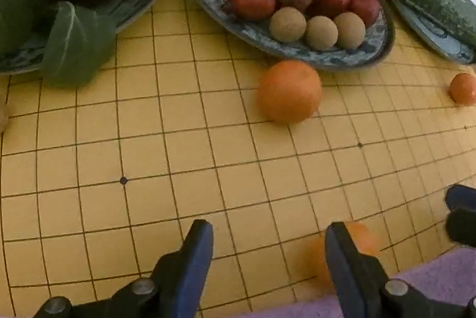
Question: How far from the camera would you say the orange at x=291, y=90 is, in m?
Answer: Roughly 0.152 m from the viewpoint.

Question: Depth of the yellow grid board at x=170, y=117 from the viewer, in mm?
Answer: 155 mm or so.

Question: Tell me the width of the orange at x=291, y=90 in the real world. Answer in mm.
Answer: About 35 mm across.

